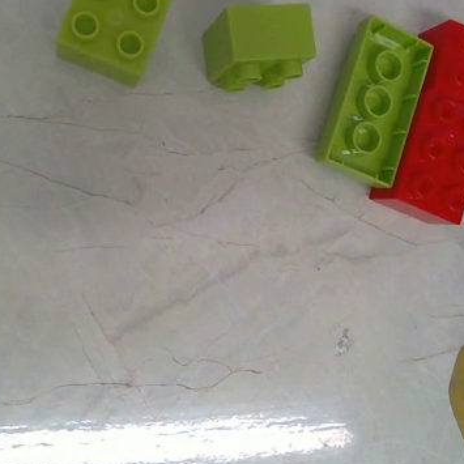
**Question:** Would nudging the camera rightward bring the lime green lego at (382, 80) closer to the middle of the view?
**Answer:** Yes

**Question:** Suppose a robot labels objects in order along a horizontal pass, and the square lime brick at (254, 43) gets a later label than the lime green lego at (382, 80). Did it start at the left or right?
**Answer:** Right

